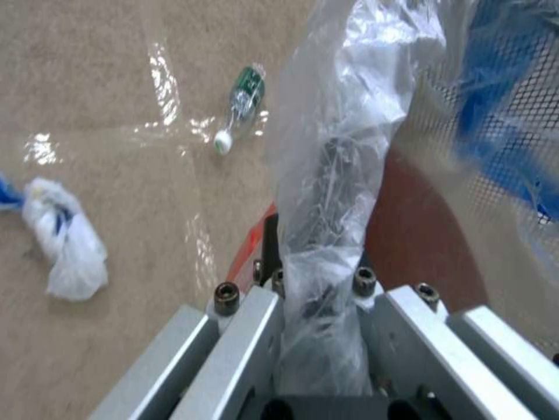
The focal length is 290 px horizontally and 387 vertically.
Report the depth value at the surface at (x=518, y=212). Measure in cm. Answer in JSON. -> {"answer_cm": 18.0}
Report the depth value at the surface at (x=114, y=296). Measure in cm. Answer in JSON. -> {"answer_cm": 41.0}
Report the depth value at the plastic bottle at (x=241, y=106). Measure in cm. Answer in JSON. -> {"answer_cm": 55.0}
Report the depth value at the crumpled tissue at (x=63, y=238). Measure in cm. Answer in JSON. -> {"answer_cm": 38.0}
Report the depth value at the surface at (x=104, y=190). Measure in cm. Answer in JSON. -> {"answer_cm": 45.2}
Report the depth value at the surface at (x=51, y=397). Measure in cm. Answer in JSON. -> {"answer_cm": 35.0}
